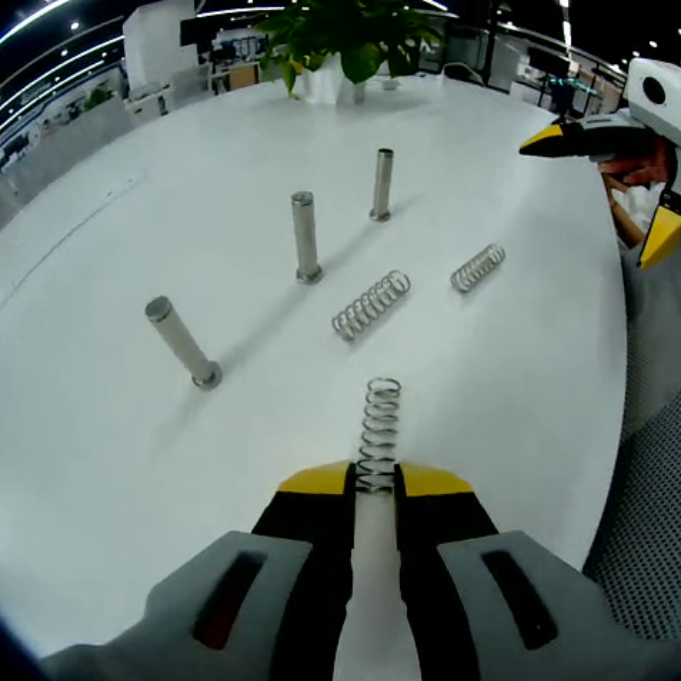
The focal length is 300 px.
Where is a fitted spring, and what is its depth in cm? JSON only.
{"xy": [374, 460], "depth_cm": 12.8}
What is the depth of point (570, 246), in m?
0.25
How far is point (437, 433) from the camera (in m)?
0.14
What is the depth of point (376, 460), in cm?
12.9
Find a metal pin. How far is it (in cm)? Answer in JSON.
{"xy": [162, 314], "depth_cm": 9.6}
